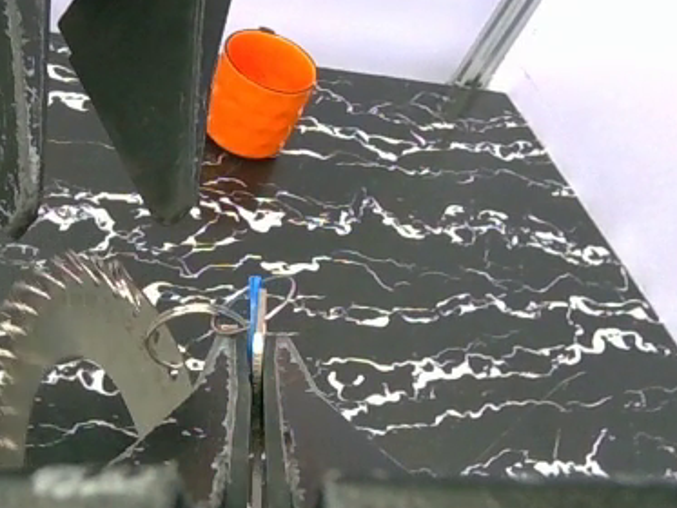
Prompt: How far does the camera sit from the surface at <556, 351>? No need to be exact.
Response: Roughly 66 cm.

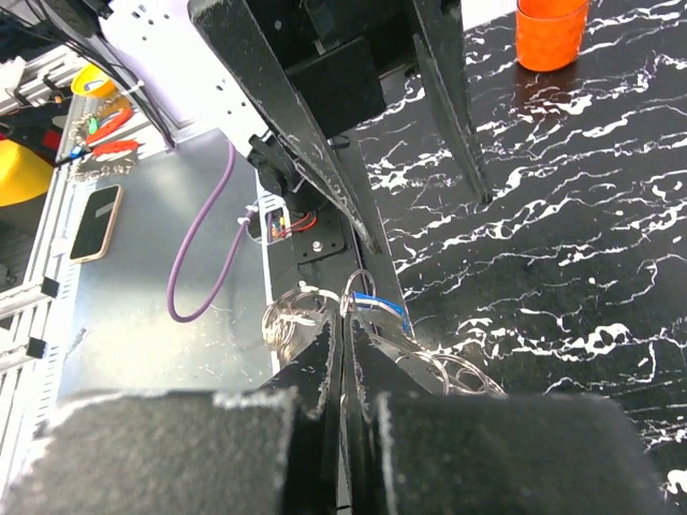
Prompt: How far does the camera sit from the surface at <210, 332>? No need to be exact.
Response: Roughly 56 cm.

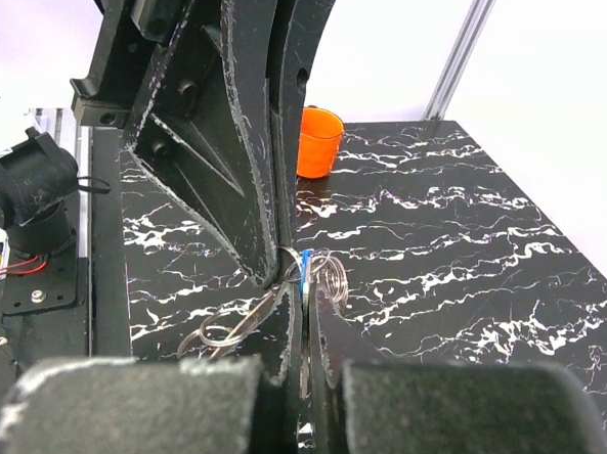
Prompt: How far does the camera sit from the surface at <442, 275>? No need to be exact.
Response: Roughly 57 cm.

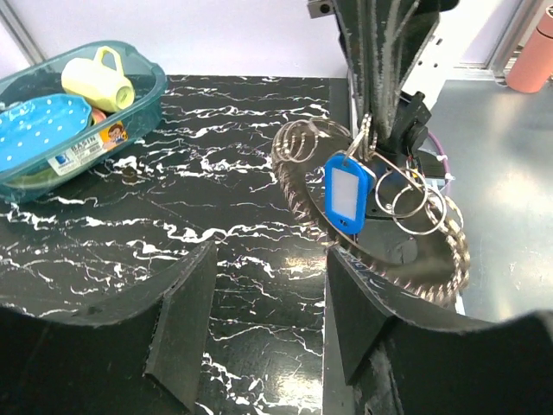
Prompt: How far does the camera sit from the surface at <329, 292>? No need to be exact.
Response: Roughly 44 cm.

